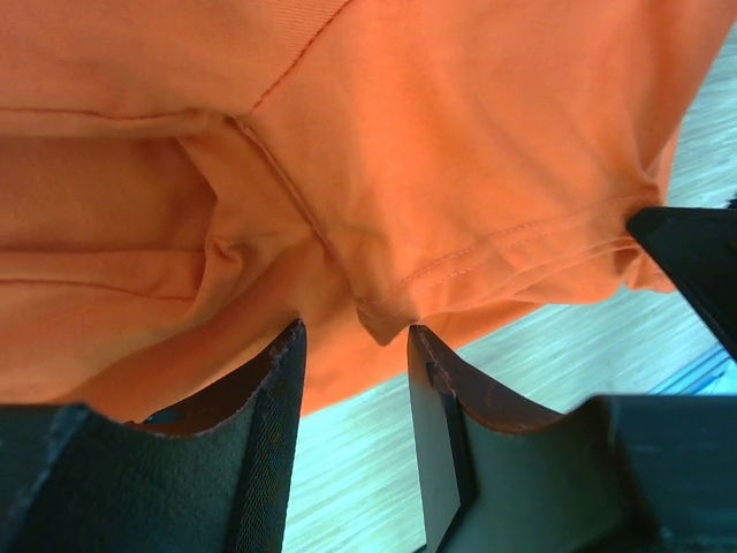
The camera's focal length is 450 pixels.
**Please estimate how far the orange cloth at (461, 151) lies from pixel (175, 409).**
11.0 cm

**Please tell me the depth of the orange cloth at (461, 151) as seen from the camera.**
14.3 cm

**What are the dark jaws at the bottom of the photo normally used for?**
They are normally used for grasping and holding objects.

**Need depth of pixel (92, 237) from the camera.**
10.4 cm

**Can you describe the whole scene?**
A crumpled orange garment with visible seams and a stitched hem lies on a pale surface. Dark gripper jaws come in from the bottom, and another dark pointed part at the right touches the fabric. A bit of something blue shows near the right edge.

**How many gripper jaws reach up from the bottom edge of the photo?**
Two gripper jaws reach up from the bottom edge.

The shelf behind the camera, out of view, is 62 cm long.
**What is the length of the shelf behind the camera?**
62 cm

